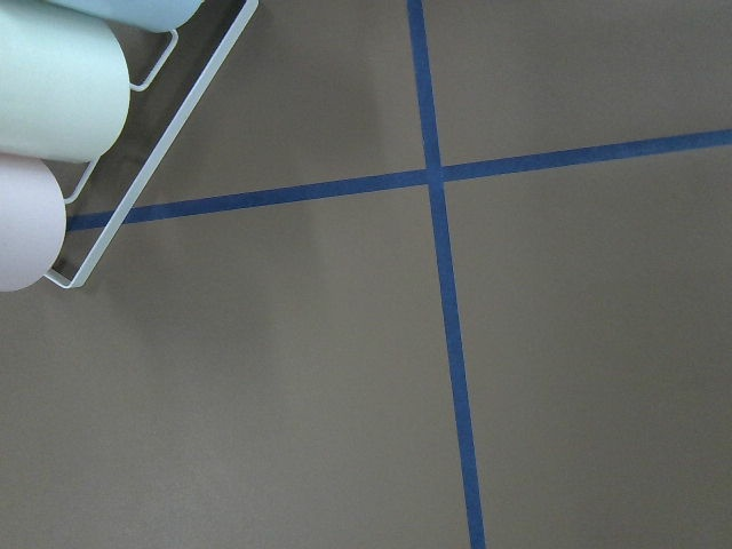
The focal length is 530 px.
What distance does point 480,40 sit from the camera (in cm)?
33.7

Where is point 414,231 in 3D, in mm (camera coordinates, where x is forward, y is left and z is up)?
(346, -31, 30)

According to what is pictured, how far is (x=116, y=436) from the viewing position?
0.36 m

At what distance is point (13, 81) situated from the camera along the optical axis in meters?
0.22

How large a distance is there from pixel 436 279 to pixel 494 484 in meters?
0.14

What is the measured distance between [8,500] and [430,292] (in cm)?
32.9

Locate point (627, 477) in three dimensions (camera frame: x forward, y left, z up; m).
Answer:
(0.347, -0.170, -0.131)

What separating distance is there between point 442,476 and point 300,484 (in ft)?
0.31

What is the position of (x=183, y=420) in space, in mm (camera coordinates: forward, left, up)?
(361, 124, -97)

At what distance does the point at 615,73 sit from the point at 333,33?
0.591 ft

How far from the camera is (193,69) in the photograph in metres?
0.35

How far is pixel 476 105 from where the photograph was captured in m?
0.34

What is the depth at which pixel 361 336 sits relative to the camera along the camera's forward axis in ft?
1.15

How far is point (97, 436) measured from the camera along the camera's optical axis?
0.36 metres

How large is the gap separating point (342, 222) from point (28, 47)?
189 millimetres

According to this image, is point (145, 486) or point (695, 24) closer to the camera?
point (695, 24)

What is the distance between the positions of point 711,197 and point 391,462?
0.27 metres

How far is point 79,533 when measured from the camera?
1.211 ft

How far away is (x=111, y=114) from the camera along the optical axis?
0.833 ft

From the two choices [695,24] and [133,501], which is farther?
[133,501]
